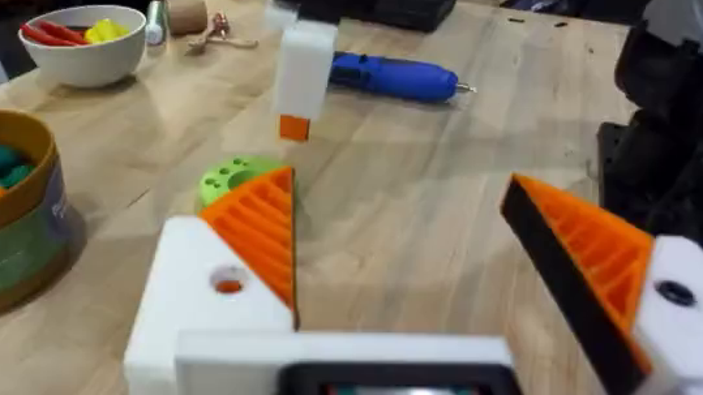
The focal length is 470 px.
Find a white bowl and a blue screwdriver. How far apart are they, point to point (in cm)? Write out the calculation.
White bowl: at (89, 67), depth ≈ 56.4 cm
Blue screwdriver: at (416, 81), depth ≈ 56.3 cm
Offset across the image ≈ 38.9 cm
Depth offset = 56.4 - 56.3 = 0.1 cm
Total distance = √(offset across the image² + depth offset²) = √(38.9² + 0.1²) = 38.9 cm
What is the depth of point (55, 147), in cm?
33.6
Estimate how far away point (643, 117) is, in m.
0.400
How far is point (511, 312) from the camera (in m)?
0.340
